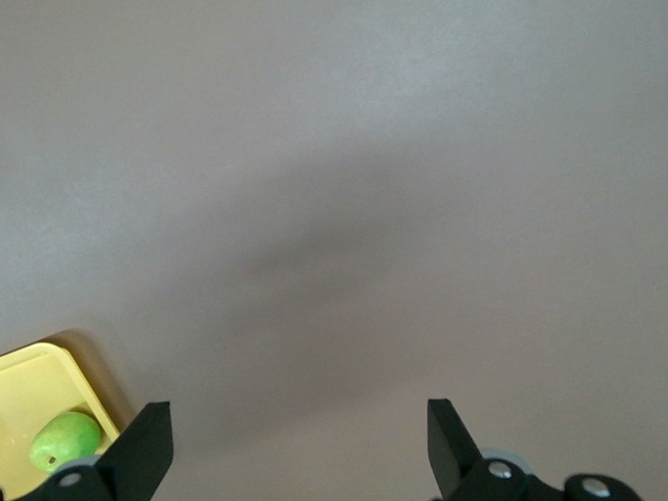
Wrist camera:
farthest of the tray at (x=17, y=389) and pixel (x=381, y=210) = The tray at (x=17, y=389)
pixel (x=471, y=418) depth (from camera) = 23.3 in
the apple at (x=66, y=439) depth estimate = 22.4 in
sensor-to-pixel (x=659, y=293) distance = 20.6 in
range to pixel (x=44, y=316) = 23.0 in
